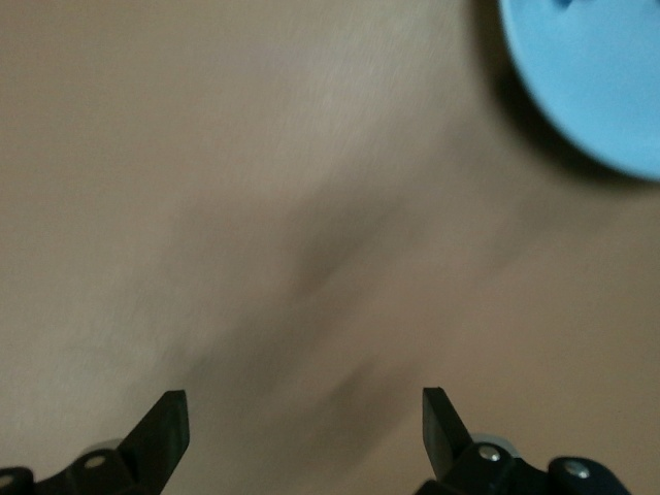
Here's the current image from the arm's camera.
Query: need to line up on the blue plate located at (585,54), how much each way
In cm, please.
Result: 13.7 centimetres right, 15.2 centimetres up.
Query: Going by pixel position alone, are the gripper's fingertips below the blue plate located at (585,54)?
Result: Yes.
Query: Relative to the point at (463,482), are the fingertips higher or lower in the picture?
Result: Higher.
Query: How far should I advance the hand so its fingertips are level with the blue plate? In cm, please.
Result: 5.0 centimetres.
